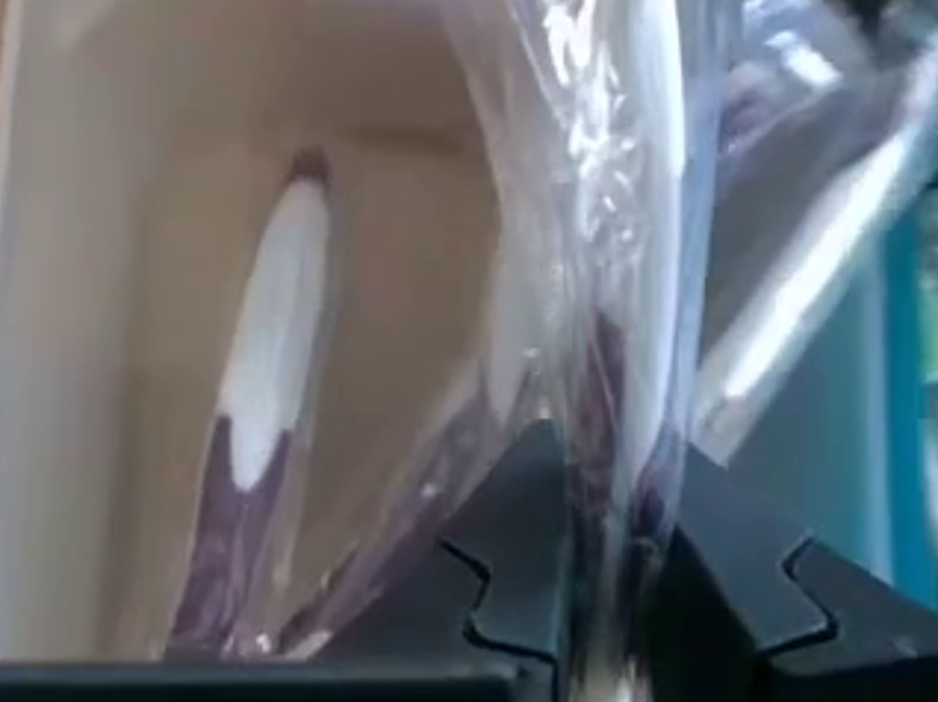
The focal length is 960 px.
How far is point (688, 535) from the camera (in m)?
0.075
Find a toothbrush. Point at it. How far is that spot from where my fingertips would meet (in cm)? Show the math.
Where the fingertips would meet: at (603, 451), depth ≈ 10.9 cm
Toothbrush: at (266, 390), depth ≈ 15.7 cm
Ahead = object depth - fingertip depth = 15.7 - 10.9 = 4.8 cm
Right of the fingertips ≈ -5.1 cm
Down from the fingertips ≈ -0.2 cm
Straight-line distance = √(ahead² + right² + down²) = √(4.8² + (-5.1)² + (-0.2)²) = 7.0 cm
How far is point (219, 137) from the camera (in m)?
0.190
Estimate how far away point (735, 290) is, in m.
0.141
